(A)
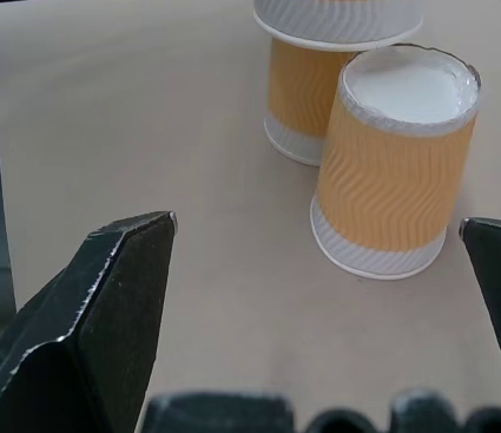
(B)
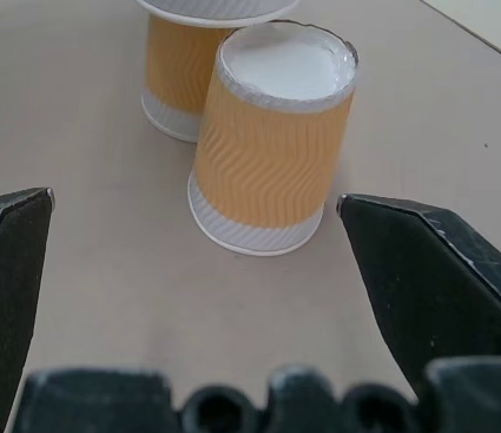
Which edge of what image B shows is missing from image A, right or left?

right

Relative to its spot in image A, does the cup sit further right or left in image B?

left

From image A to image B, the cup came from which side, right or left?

right

